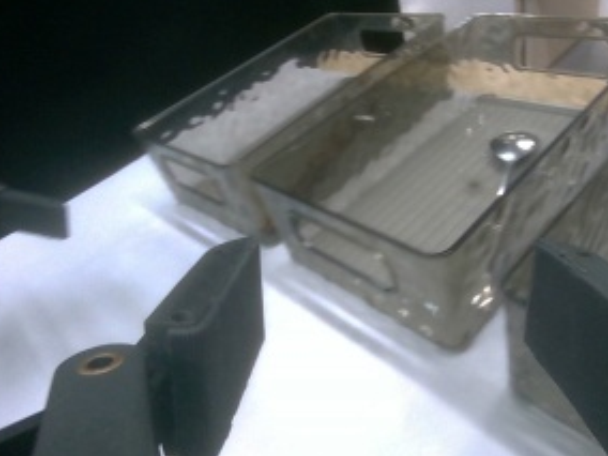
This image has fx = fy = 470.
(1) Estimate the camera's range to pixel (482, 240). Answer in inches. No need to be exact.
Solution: about 8 inches
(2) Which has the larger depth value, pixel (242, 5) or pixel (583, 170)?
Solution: pixel (242, 5)
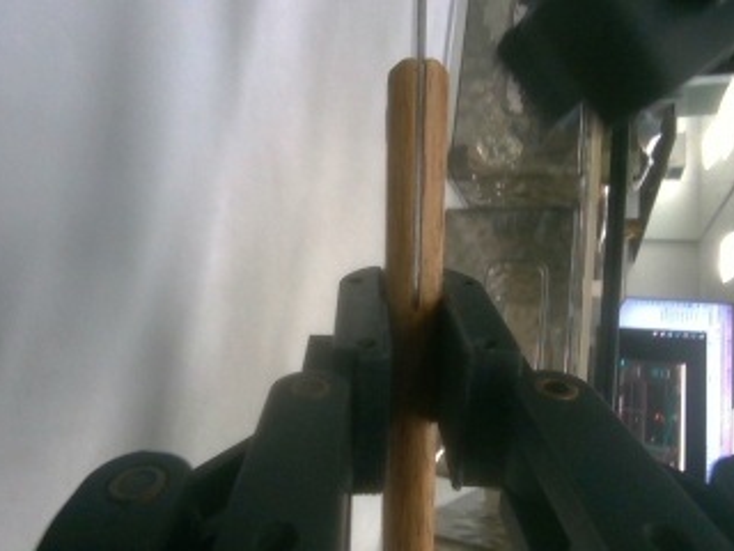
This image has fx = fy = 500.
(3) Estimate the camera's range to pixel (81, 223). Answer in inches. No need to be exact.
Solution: about 3 inches
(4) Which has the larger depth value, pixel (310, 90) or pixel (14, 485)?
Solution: pixel (310, 90)
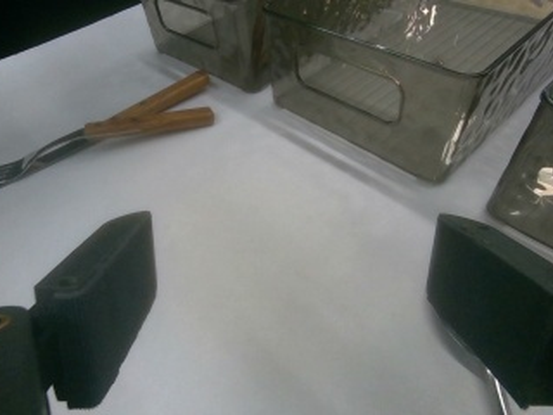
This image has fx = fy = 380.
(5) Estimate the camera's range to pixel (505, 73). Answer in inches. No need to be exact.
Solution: about 8 inches
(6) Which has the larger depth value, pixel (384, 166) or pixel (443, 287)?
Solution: pixel (384, 166)
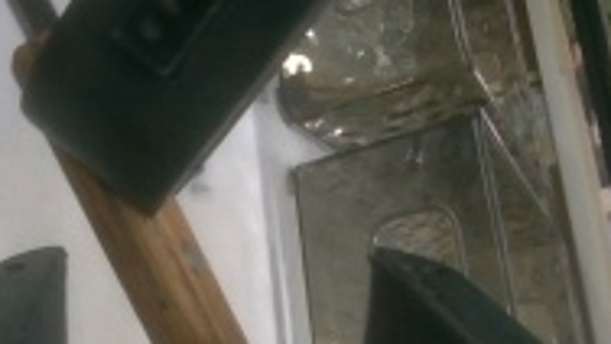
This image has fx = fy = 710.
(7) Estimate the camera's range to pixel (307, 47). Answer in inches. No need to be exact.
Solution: about 12 inches
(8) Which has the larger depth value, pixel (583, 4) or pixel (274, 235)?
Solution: pixel (583, 4)
